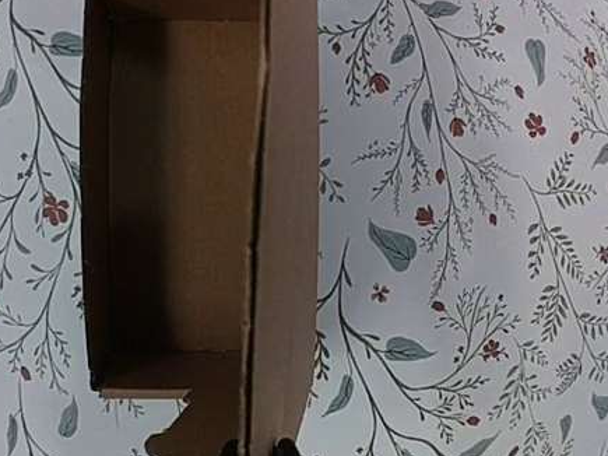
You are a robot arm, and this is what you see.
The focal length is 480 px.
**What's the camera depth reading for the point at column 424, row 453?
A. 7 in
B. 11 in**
B

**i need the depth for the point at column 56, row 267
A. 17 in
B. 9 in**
B

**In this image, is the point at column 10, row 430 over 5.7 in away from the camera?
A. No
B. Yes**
B

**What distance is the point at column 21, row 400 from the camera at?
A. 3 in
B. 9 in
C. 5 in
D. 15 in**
B

